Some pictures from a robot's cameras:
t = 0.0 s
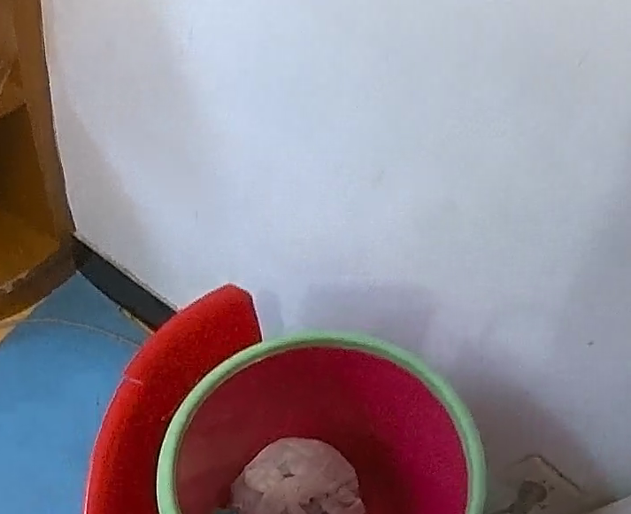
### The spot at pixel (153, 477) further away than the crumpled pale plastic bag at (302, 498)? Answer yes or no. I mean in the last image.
no

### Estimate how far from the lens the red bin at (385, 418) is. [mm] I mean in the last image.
around 501mm

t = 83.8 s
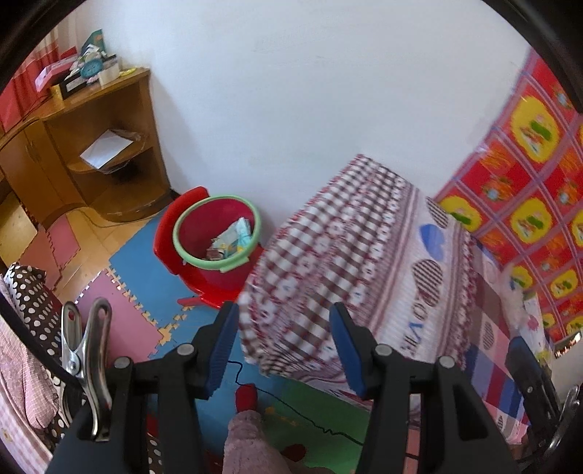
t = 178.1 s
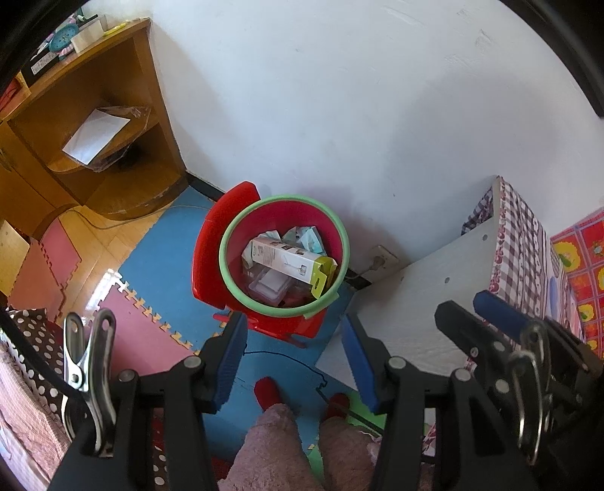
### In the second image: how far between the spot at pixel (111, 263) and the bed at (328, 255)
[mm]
around 1201mm

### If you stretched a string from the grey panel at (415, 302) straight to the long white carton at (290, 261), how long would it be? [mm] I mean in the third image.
around 282mm

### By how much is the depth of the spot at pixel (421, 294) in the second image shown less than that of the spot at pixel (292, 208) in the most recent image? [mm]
218mm

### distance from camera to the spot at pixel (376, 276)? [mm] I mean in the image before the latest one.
around 281mm

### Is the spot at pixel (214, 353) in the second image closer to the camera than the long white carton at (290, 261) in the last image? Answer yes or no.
yes

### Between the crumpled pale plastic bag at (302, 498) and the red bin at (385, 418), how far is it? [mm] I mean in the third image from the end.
around 143mm

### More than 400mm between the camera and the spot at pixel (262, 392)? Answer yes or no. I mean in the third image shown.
yes

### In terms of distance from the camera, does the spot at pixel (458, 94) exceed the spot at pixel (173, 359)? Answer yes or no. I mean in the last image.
no

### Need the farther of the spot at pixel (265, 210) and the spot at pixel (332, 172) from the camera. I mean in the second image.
the spot at pixel (265, 210)

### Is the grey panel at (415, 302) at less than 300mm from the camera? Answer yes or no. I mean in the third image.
no

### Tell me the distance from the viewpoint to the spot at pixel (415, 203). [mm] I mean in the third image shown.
around 420mm

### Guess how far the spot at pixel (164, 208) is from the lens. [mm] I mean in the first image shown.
around 696mm

